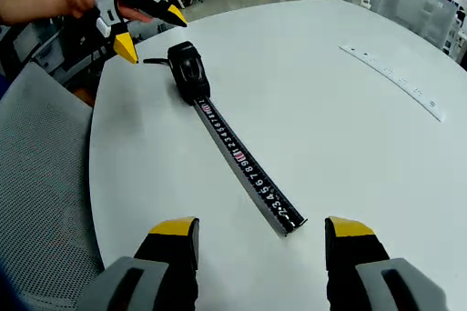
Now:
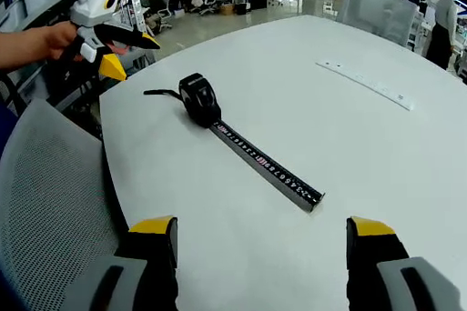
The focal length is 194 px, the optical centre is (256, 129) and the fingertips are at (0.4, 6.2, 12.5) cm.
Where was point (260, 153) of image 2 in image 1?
[241, 145]
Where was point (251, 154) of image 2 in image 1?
[229, 145]
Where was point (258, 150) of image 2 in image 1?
[238, 141]
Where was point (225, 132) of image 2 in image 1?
[208, 113]
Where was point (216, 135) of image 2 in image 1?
[198, 114]
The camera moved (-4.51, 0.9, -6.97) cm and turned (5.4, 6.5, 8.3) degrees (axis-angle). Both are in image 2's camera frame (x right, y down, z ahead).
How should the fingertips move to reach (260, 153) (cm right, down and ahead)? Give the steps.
Match in image 1: (241, 145)
Lens distortion: small
Without the rotation = (241, 145) rotated by (-5.4, -6.5, -8.3) degrees = (222, 168)
Parallax in x = 222 - 260 = -38 px
Pixels from centre = 222 - 256 = -34 px
Depth = (focal length · move right - pixels from centre · move ahead) / parallax = (194 · (-4.51) - (-34) · (-6.97)) / (-38) = (-874.94 - 236.98) / (-38) = -1111.92 / (-38) = 29.3 cm
Right of the camera = (x - centre x) · depth / focal length = (260 - 256) · 29.3 / 194 = 0.6 cm
Down from the camera = (y - centre y) · depth / focal length = (153 - 129) · 29.3 / 194 = 3.6 cm
From the fingertips = (right, down, depth) - fingertips = (0.6, 3.6, 29.3) - (0.4, 6.2, 12.5) = (0.2, -2.6, 16.8) cm
If I closed now, would that point be between the fingertips? no
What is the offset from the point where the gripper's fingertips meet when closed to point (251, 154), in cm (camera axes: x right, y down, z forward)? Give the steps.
Match in image 1: (229, 145)
Lens distortion: small
Without the rotation = (229, 145) rotated by (-5.4, -6.5, -8.3) degrees = (210, 170)
Parallax in x = 210 - 251 = -41 px
Pixels from centre = 210 - 256 = -46 px
Depth = (focal length · move right - pixels from centre · move ahead) / parallax = (194 · (-4.51) - (-46) · (-6.97)) / (-41) = (-874.94 - 320.62) / (-41) = -1195.56 / (-41) = 29.2 cm
Right of the camera = (x - centre x) · depth / focal length = (251 - 256) · 29.2 / 194 = -0.8 cm
Down from the camera = (y - centre y) · depth / focal length = (154 - 129) · 29.2 / 194 = 3.8 cm
From the fingertips = (right, down, depth) - fingertips = (-0.8, 3.8, 29.2) - (0.4, 6.2, 12.5) = (-1.2, -2.4, 16.7) cm
If I closed now, would that point be between the fingertips? no
